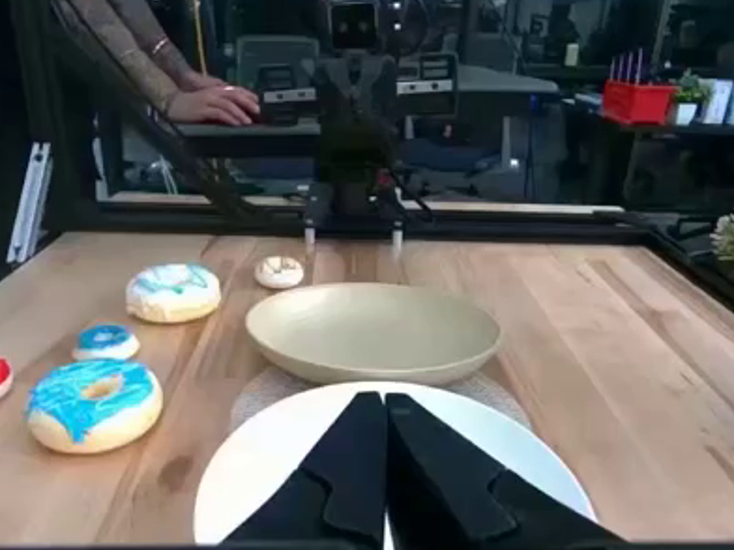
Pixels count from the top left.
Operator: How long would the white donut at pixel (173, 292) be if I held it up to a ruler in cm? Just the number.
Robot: 8.1
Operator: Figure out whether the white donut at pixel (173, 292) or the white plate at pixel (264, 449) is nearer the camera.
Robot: white plate
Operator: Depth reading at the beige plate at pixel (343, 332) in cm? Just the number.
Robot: 50.5
